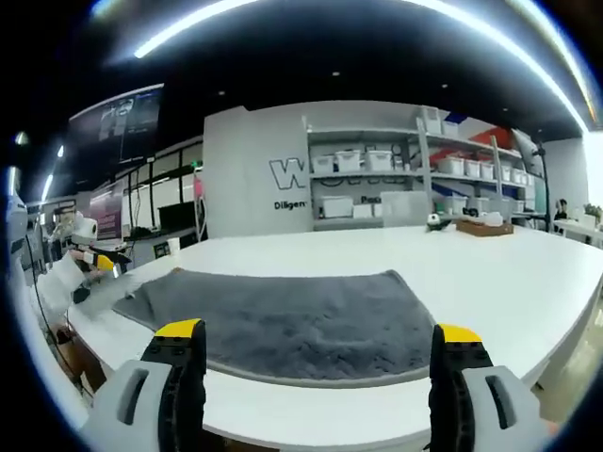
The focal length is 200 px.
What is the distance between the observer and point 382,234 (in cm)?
106.9

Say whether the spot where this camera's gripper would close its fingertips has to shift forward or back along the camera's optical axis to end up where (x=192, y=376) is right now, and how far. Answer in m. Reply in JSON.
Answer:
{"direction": "back", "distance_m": 0.066}

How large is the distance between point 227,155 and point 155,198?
2432 millimetres

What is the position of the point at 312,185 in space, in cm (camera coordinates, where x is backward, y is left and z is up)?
(-283.8, -0.1, 71.6)

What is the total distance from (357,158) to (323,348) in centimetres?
223.5

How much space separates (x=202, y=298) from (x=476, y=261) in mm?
791

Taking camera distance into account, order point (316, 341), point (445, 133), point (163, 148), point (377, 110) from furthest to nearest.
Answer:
point (163, 148)
point (377, 110)
point (445, 133)
point (316, 341)

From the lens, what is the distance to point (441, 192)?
9.137 feet

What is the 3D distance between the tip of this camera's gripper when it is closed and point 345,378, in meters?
0.125

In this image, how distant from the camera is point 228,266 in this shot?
0.652 m

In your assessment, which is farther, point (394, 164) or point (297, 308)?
point (394, 164)

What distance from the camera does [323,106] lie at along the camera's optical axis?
2.673m

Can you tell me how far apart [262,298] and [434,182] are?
3325 millimetres

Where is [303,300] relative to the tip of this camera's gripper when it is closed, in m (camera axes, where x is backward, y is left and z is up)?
(-0.254, 0.028, -0.077)

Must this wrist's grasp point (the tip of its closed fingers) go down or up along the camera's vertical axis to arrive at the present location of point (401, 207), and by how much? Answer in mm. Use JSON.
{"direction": "up", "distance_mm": 281}

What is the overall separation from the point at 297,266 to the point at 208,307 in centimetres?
32.6

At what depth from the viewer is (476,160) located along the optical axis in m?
2.604

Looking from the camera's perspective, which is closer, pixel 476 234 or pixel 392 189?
pixel 476 234

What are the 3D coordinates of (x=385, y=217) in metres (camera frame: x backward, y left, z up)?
(-1.555, -0.602, 0.142)

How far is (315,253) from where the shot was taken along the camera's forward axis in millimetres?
757

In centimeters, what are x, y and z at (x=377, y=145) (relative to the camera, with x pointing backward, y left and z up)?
(-271.1, -99.0, 135.5)

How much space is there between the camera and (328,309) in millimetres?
341

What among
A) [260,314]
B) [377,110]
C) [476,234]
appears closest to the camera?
[260,314]

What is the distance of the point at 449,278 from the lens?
40.8cm

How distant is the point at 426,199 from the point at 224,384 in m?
1.853

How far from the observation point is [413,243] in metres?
0.796

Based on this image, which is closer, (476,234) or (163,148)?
(476,234)
